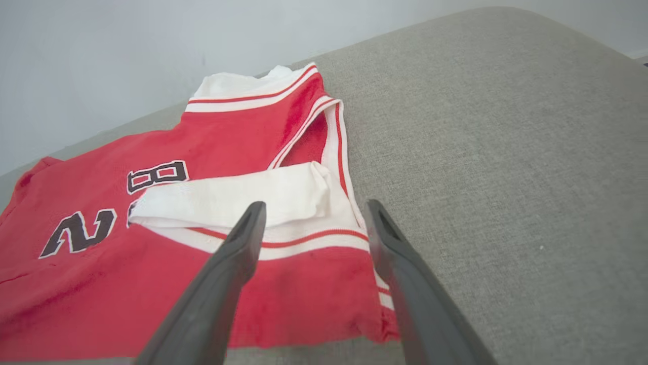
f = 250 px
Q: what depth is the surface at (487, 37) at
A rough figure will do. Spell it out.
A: twenty-five centimetres
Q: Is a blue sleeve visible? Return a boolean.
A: false
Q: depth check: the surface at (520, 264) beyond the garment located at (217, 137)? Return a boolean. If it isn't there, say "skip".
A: false
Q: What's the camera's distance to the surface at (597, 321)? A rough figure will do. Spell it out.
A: eleven centimetres
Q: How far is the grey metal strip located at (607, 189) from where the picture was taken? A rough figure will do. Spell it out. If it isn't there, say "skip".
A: skip
